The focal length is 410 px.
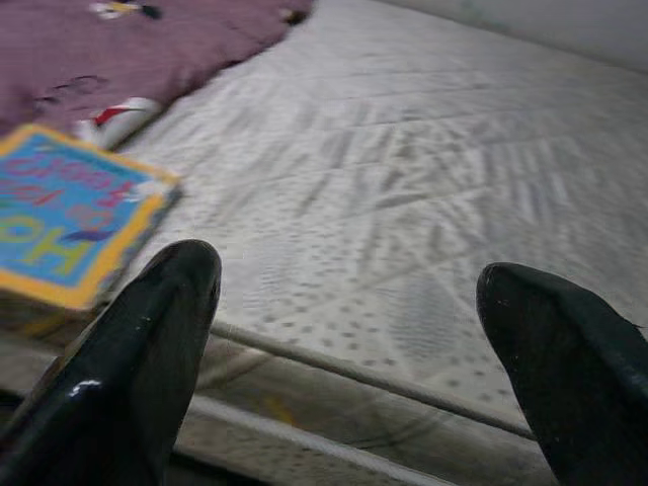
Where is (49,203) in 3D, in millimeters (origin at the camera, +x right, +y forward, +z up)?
(-253, 376, 36)

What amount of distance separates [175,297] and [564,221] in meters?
0.584

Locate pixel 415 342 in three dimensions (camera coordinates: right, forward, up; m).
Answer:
(0.078, 0.356, -0.087)

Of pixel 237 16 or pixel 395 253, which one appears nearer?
pixel 395 253

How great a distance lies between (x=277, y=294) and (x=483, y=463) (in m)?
0.215

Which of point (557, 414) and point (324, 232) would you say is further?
point (324, 232)

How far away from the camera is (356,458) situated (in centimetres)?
33.9

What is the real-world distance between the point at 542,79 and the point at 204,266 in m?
1.146

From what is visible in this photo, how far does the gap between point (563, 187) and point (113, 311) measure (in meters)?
0.678

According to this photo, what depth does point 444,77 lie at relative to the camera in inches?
34.69

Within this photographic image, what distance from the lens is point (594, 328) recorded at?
0.065 m

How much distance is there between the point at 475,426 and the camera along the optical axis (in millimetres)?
317

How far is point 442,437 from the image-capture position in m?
0.318

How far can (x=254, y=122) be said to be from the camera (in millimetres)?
597

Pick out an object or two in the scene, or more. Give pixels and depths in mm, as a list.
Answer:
- book [70,212]: 377 mm

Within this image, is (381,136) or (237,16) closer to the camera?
(381,136)

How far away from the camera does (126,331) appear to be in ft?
0.205

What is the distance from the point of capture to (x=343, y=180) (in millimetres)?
523
